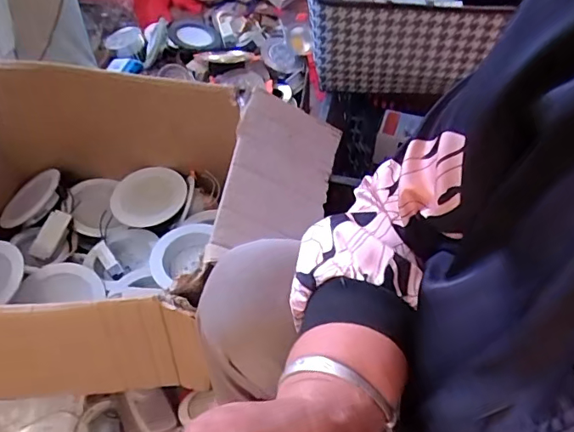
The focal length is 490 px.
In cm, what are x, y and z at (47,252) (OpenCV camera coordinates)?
(-42.3, 6.4, 85.7)

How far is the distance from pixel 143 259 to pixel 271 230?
33.7 centimetres

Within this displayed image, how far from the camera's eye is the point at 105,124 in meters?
0.834

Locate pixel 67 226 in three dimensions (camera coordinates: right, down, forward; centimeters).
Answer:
(-39.7, 1.9, 87.8)

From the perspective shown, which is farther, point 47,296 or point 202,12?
point 202,12

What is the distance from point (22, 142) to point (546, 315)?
0.917m

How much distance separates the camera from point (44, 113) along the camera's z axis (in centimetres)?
82.9

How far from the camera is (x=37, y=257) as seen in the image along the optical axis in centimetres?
85.1

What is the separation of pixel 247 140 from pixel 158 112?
0.734 ft

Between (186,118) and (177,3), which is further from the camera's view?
(177,3)

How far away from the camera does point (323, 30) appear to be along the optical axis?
750 mm

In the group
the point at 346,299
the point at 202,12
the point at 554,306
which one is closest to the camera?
the point at 554,306

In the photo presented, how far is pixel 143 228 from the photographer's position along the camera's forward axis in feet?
2.811

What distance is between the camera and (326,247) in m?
0.339

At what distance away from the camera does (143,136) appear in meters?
0.851

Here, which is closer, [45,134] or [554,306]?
[554,306]

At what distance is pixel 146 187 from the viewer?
35.39 inches

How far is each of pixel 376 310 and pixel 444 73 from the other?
1.945ft

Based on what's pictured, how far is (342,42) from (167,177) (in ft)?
1.322

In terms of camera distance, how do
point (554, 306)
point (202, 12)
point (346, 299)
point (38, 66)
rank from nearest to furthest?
point (554, 306), point (346, 299), point (38, 66), point (202, 12)

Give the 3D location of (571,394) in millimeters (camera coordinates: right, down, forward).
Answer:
(115, 72, 198)

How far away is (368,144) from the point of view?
1.151 metres

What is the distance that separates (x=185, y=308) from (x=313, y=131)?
12.49 inches
